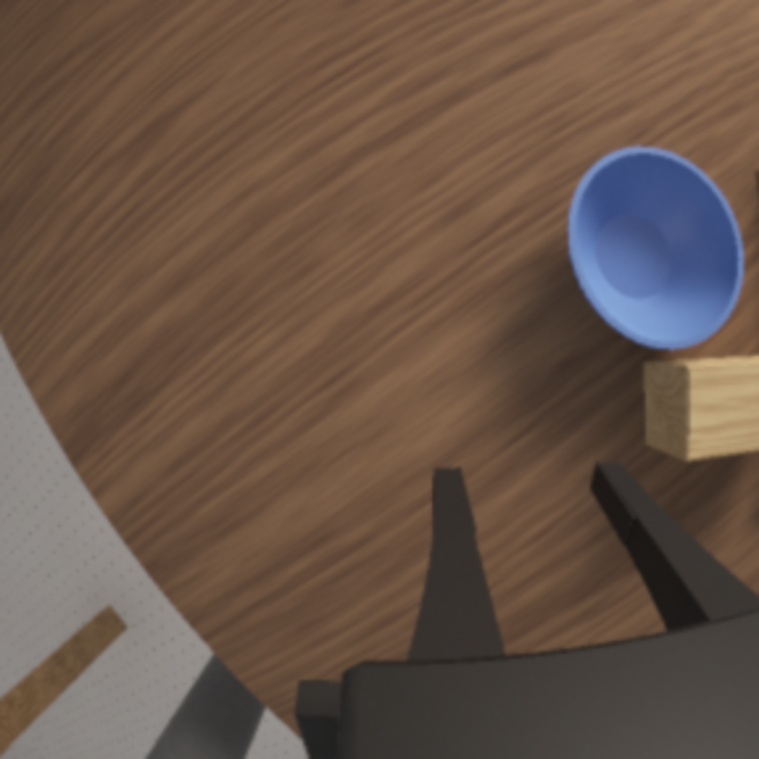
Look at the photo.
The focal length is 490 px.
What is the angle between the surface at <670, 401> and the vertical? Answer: 0°
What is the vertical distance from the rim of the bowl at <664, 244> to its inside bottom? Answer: 3.2cm
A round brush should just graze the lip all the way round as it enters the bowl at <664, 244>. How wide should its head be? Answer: 8.7cm
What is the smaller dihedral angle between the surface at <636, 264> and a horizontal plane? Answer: 0°
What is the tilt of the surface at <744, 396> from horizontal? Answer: 0°
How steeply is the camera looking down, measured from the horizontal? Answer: 85°
